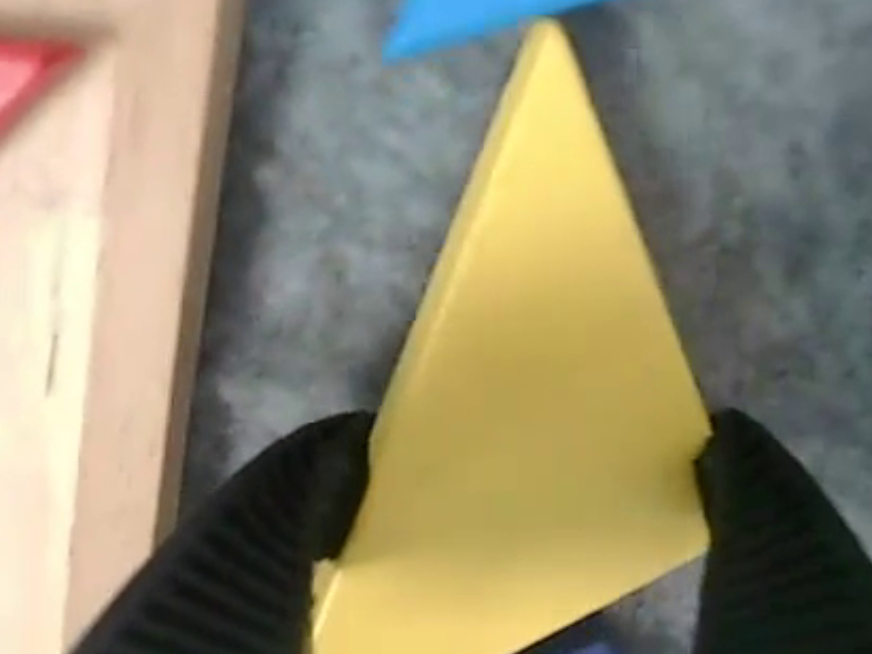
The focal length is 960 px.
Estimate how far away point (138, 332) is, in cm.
10.8
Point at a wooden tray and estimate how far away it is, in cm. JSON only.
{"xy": [15, 340], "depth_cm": 11.6}
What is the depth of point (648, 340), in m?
0.109
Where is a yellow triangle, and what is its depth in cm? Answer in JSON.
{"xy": [539, 436], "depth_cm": 11.1}
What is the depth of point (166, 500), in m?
0.118
